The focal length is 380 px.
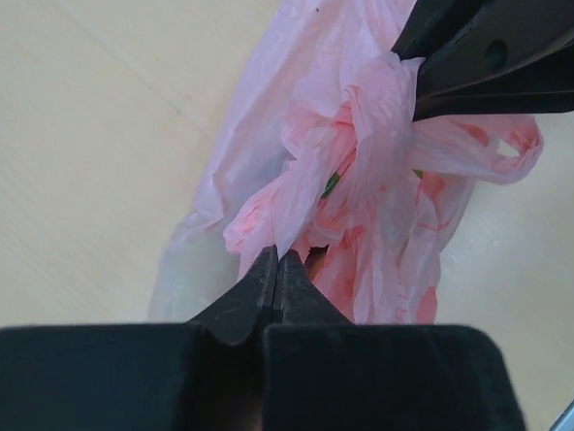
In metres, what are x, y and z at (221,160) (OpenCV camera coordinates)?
(-0.050, -0.042, 0.293)

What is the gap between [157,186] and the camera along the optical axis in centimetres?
32.6

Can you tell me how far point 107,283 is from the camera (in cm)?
32.1

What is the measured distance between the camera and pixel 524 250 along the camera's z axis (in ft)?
0.977

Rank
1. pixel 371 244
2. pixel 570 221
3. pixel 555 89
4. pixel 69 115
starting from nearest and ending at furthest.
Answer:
pixel 555 89 < pixel 371 244 < pixel 570 221 < pixel 69 115

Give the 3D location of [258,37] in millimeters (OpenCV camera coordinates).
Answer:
(-25, -156, 330)

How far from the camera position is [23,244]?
13.02 inches

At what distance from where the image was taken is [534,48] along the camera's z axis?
87mm

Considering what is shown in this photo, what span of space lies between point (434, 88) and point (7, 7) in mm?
410

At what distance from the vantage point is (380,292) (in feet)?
0.540

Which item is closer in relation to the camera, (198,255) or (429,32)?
(429,32)

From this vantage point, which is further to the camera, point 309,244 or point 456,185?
point 456,185

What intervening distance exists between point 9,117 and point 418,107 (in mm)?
365

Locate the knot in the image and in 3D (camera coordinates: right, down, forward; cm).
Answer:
(370, 121), at (3.0, -3.3, 13.5)

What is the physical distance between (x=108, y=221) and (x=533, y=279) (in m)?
0.354

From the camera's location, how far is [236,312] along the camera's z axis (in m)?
0.084

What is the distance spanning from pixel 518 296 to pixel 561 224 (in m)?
0.068

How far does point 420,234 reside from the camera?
17.9cm
